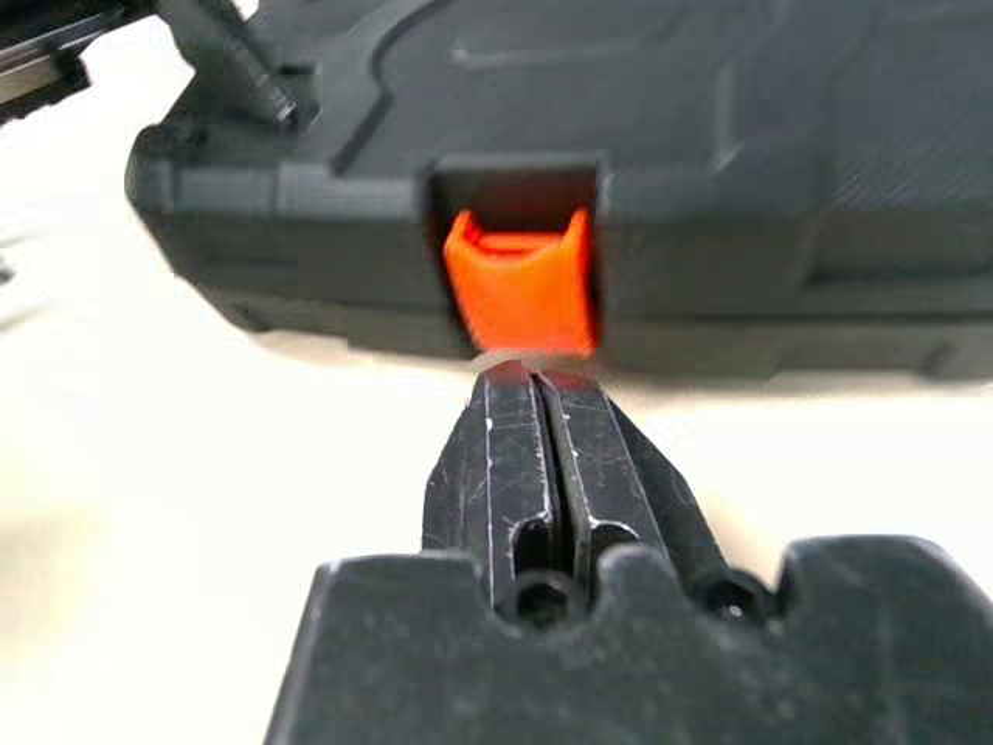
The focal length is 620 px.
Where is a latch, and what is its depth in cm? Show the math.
Pixel: (520, 286)
Endpoints: (451, 285), (592, 283)
Span in the image = sqrt((592 - 451)^2 + (285 - 283)^2) = 141 px
Actual span: about 2.9 cm
Depth = focal length * actual span / span in the image = 620 * 2.9 / 141 = 12.8 cm
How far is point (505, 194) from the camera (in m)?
0.12
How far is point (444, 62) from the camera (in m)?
0.15
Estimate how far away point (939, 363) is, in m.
0.13
